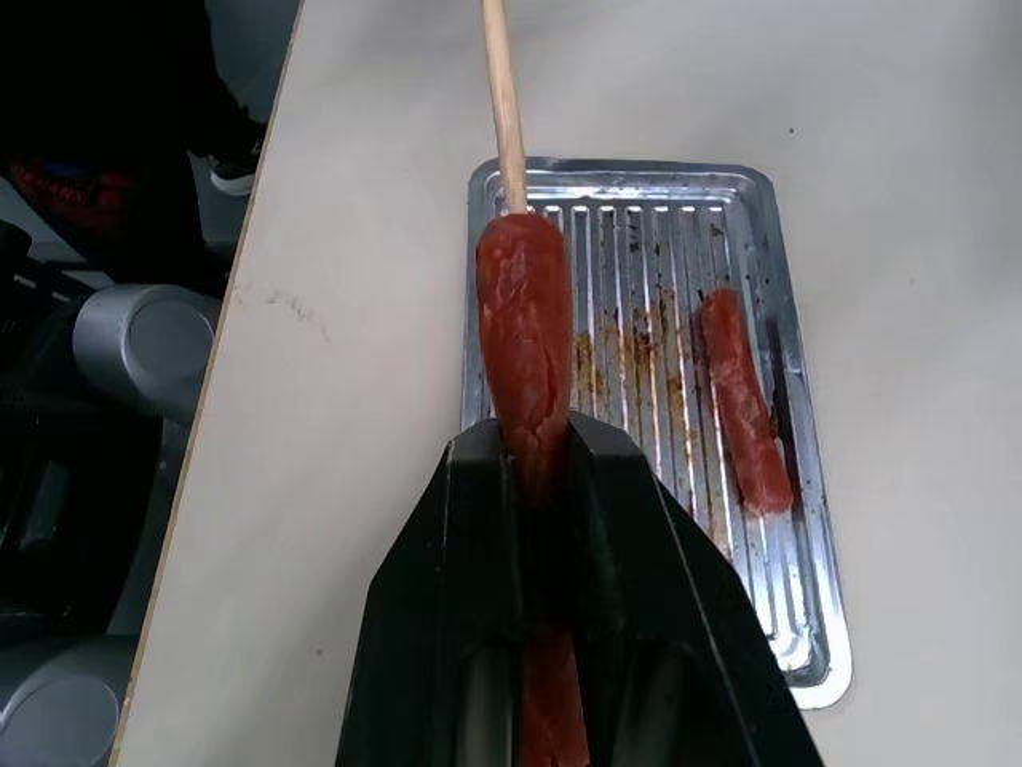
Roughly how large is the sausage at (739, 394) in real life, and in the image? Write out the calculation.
True span ≈ 9.2 cm
Edges: (712, 294), (771, 513)
Apparent span = √((771 - 712)² + (513 - 294)²) = 227 px
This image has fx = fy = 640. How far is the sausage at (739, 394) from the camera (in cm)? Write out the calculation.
Depth = focal length × true span / apparent span = 640 × 9.2 / 227 = 25.9 cm
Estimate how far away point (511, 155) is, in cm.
10.9
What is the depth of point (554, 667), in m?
0.082
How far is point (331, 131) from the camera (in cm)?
32.7
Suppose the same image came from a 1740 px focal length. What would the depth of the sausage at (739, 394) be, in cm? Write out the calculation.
Depth = focal length × true span / apparent span = 1740 × 9.2 / 227 = 70.5 cm
